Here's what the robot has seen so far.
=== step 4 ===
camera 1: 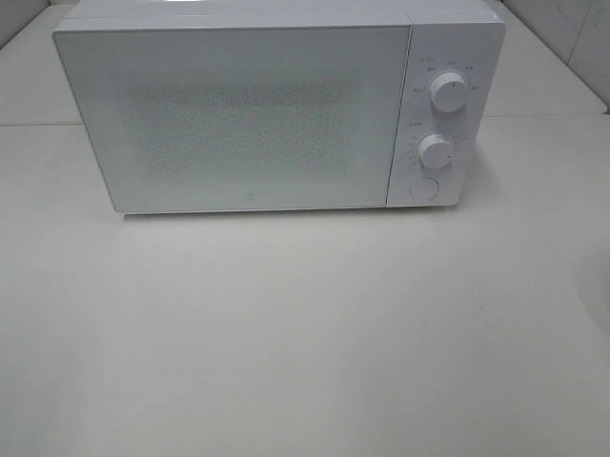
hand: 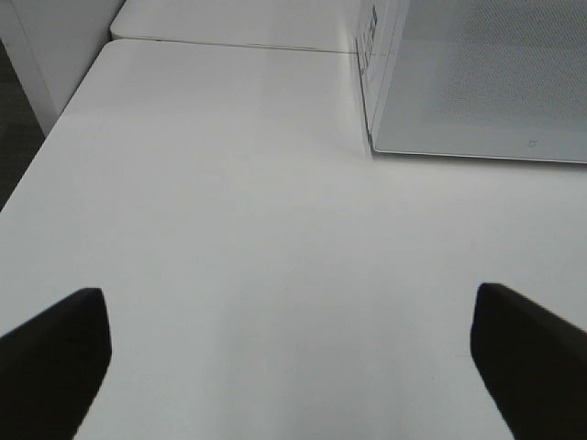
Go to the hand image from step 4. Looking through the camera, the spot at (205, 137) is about 57 centimetres away.
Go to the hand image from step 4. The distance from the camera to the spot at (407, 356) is 38 centimetres.
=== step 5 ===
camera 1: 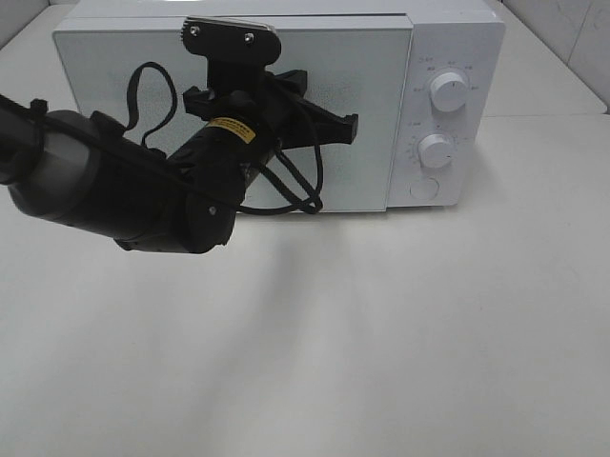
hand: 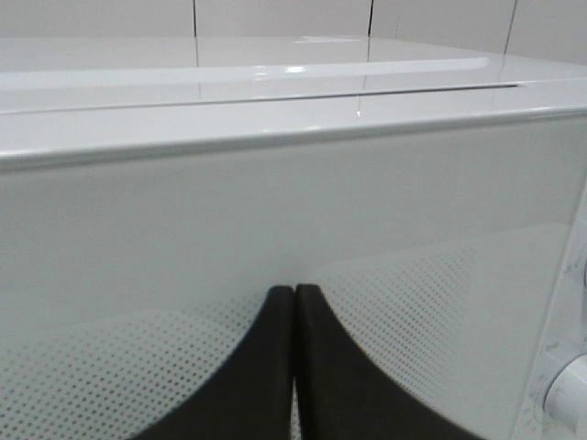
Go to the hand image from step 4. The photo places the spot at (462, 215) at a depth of 48 centimetres.
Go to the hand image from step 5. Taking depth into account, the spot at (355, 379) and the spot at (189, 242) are 6 centimetres apart.
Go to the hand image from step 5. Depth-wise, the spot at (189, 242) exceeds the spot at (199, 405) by 5 centimetres.
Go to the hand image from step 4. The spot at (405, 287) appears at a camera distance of 43 centimetres.
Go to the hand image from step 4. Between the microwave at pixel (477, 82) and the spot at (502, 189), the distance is 13 centimetres.
